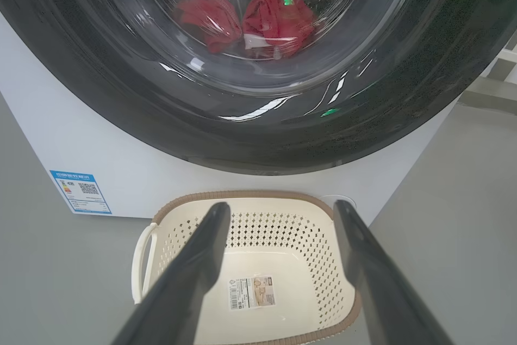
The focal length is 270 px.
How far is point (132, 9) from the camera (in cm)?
28.6
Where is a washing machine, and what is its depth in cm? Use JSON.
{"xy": [192, 84], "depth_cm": 32.1}
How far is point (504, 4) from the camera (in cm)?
23.8
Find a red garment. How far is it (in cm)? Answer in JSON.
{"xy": [209, 13], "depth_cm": 35.3}
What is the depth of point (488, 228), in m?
0.723
